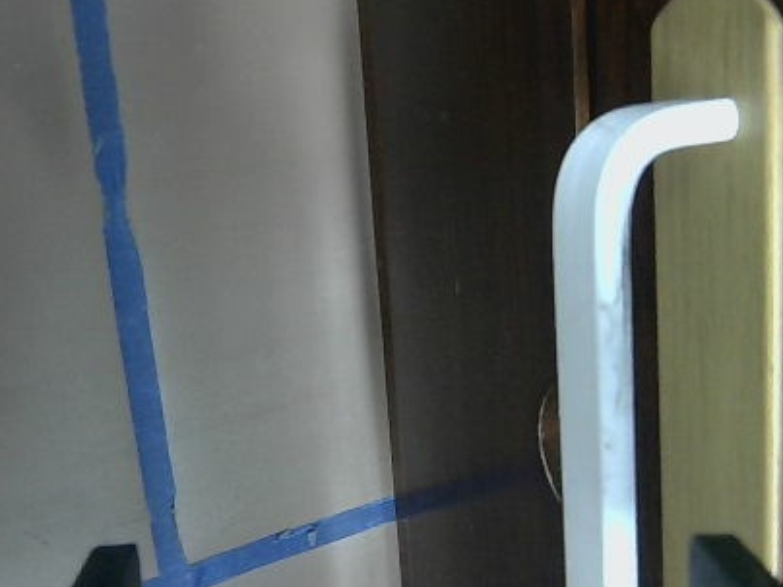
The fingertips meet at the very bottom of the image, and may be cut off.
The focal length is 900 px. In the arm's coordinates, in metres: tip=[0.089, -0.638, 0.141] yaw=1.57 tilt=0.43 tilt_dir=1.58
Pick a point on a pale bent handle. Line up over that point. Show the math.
Pale bent handle: pixel (609, 411)
Going straight down, the gripper lands at: (193, 375)
Error right in the image ≈ 0.034 m
Error up in the image ≈ 0.026 m (measured in the arm's xy plane; from this camera angle, the point appears below the landing spot)
Image right, in the arm's axes = (cos(yaw), sin(yaw)) = (cos(1.57), sin(1.57)) = (0.001, 1.000)
Image up, in the arm's axes = (-sin(yaw), cos(yaw)) = (-1.000, 0.001)
Move = error right * image right + error up * image up = 0.034 * (0.001, 1.000) + 0.026 * (-1.000, 0.001) = (-0.026, 0.034) m
Target = tip + move = (0.089, -0.638) + (-0.026, 0.034) = (0.063, -0.604) m
Length of the move = sqrt((-0.026)^2 + 0.034^2) = 0.043 m
Lined up before the move (within 0.02 m)? 0.043 >= 0.02, so no
